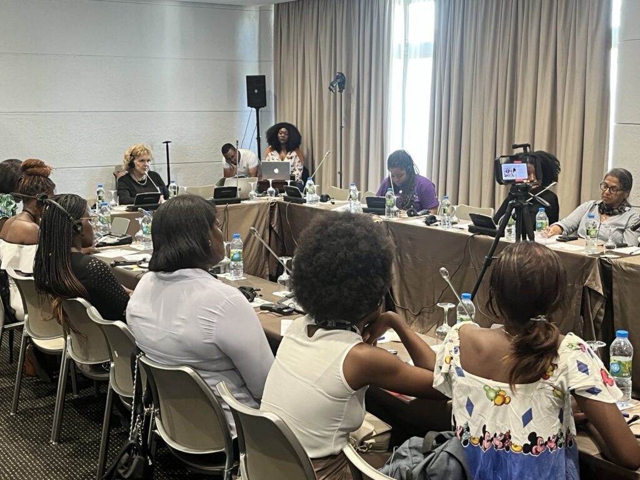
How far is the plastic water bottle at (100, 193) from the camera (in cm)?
579.3
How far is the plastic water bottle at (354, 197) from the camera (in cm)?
533.2
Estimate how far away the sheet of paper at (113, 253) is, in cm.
416.8
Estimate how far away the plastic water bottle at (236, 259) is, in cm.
366.4
